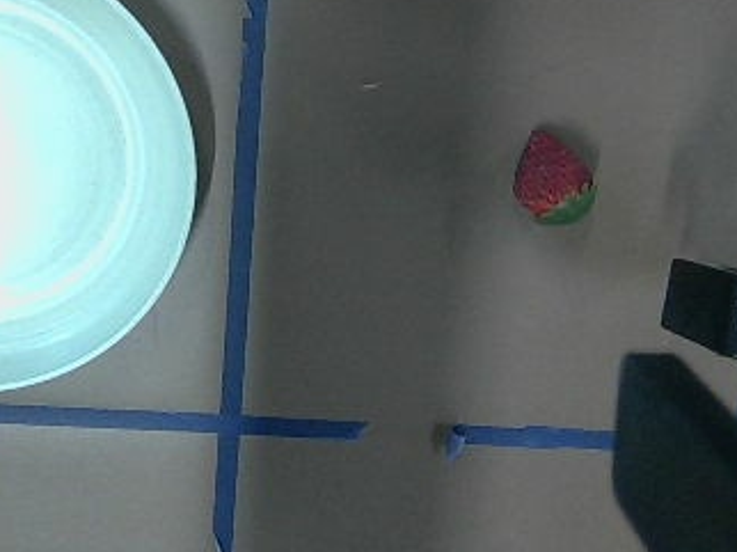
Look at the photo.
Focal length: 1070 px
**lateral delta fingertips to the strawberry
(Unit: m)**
0.120 m right

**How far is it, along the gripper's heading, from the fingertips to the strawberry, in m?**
0.284 m

